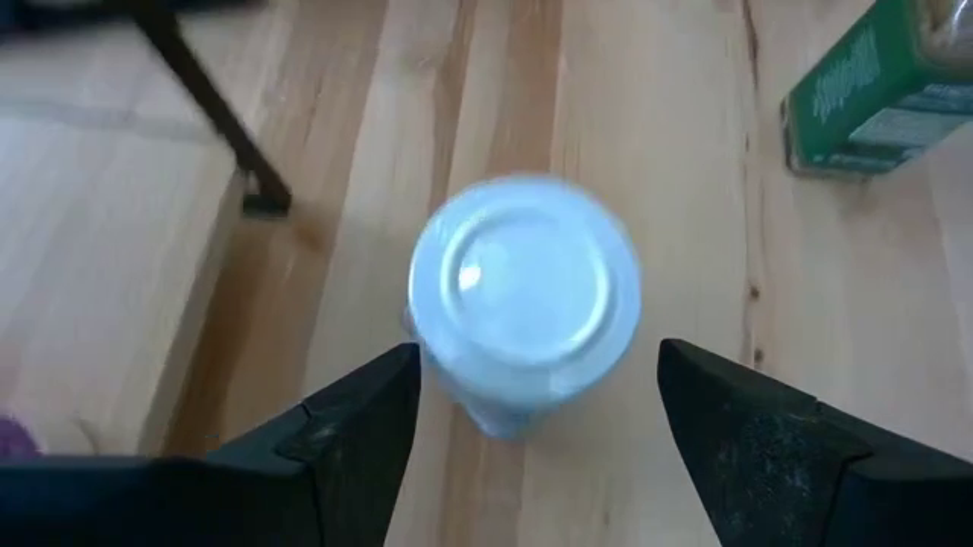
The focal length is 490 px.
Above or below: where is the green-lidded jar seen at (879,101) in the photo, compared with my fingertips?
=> above
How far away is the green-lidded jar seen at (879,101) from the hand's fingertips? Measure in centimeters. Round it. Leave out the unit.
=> 17
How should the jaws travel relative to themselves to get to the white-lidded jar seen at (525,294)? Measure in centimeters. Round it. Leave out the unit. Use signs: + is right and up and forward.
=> (+0, +2, -1)
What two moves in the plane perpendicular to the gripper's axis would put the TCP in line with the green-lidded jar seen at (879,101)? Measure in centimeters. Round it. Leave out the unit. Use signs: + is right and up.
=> (+13, +6)
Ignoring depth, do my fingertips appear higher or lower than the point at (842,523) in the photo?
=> higher
